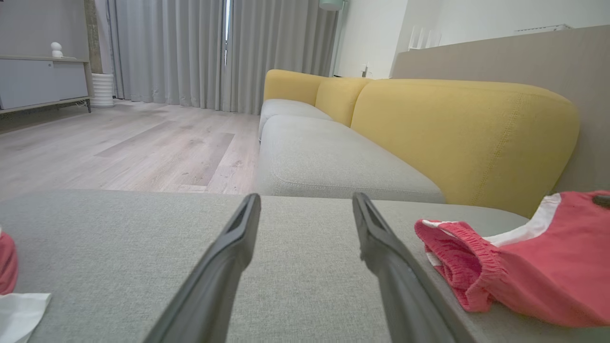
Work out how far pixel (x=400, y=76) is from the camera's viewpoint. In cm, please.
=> 169 cm
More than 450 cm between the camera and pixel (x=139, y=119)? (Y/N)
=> N
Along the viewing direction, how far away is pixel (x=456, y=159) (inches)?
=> 29 in
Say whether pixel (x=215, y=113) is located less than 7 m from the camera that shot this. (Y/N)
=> Y
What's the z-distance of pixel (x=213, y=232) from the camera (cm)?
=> 30 cm
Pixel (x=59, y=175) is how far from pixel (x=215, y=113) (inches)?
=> 88 in
